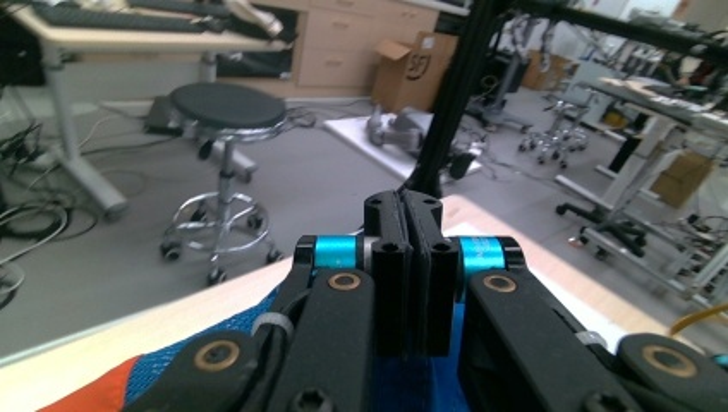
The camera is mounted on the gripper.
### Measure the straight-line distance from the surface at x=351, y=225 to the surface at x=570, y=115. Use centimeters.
302.4 centimeters

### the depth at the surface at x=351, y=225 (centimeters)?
165.6 centimeters

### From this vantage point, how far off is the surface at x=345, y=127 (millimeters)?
2530 millimeters

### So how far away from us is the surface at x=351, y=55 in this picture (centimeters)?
297.6 centimeters

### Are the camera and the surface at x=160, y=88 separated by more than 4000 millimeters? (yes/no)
No

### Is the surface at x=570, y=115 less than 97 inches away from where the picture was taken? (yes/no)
No

